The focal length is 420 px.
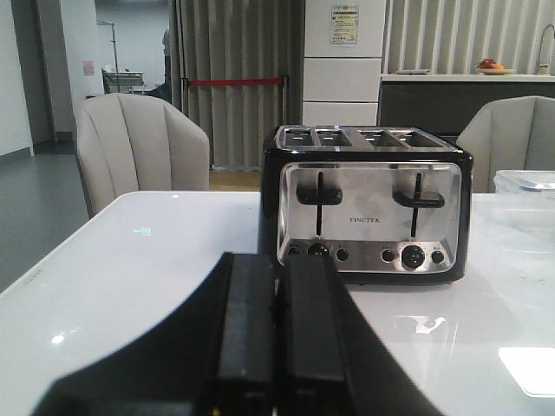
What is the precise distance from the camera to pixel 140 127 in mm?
1559

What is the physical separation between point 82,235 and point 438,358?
1.819 feet

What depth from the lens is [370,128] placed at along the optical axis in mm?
688

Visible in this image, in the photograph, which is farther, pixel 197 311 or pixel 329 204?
pixel 329 204

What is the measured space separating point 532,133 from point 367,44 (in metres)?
1.905

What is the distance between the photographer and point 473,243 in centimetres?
67.6

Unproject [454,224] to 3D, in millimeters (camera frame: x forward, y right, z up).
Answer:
(509, 210, -43)

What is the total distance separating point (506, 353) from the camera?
0.417 m

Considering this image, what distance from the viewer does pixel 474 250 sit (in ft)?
2.147

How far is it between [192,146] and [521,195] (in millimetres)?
1185

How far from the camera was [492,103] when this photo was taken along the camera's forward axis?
5.511 ft

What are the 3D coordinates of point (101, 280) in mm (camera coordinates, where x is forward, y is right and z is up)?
(550, -227, -118)

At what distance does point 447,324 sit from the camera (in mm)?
461

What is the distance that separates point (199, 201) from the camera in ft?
2.848

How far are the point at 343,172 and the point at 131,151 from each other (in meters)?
1.192

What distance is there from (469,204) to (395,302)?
0.147 metres

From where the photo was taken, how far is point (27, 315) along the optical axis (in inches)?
18.55

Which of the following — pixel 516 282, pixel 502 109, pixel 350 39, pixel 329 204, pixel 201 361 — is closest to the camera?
pixel 201 361

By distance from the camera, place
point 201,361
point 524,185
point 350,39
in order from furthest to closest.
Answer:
point 350,39
point 524,185
point 201,361

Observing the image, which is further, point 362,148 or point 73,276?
point 73,276

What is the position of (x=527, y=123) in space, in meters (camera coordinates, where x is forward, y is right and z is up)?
(1.651, 0.960, 0.251)

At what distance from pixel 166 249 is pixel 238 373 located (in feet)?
1.962

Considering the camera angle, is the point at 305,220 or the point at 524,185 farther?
the point at 524,185
